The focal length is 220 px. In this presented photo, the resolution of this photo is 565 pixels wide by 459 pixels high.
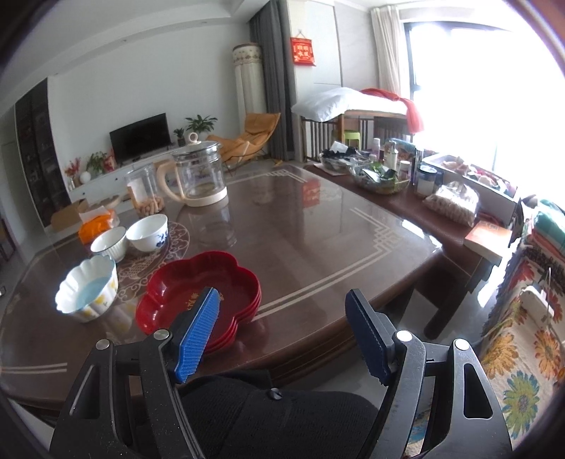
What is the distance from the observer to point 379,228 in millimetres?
463

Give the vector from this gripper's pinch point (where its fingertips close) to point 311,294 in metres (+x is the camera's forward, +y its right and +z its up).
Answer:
(0.201, 0.049, -0.058)

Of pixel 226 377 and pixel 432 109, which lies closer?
pixel 226 377

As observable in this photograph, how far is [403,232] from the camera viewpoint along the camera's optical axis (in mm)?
440

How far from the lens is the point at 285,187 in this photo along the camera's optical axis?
2.313 ft

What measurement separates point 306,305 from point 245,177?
0.637 m

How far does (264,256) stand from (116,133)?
3125mm

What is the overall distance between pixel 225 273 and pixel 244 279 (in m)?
0.051

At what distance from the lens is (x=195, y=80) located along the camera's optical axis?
7.627 feet

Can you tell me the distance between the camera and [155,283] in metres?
0.302

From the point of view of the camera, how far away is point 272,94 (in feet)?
7.880

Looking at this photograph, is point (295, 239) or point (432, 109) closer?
point (295, 239)

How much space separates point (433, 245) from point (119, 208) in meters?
2.873

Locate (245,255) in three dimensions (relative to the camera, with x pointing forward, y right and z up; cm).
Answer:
(42.6, -6.6, -4.3)

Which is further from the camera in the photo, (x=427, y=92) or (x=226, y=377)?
(x=427, y=92)

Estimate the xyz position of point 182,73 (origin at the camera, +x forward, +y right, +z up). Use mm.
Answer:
(2195, -1351, 2221)

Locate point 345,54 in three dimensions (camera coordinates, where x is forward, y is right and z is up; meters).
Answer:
(2.158, 0.924, 2.493)

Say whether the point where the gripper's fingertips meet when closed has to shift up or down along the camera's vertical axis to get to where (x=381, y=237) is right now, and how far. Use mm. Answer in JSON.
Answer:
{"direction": "up", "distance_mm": 28}

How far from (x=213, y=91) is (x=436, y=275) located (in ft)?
10.635

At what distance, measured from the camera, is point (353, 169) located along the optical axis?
83.2 cm

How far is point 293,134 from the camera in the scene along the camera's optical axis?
2.586 meters

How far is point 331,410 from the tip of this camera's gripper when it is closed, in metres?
0.170

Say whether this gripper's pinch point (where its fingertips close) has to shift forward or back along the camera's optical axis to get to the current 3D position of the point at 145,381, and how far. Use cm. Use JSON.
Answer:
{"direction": "back", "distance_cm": 8.1}

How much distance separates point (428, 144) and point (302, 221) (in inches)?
121.17

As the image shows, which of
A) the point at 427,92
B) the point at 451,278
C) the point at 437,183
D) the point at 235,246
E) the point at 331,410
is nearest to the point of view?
the point at 331,410

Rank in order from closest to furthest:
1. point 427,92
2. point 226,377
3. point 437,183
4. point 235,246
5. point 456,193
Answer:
point 226,377, point 235,246, point 456,193, point 437,183, point 427,92

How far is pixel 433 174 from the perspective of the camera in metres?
0.660
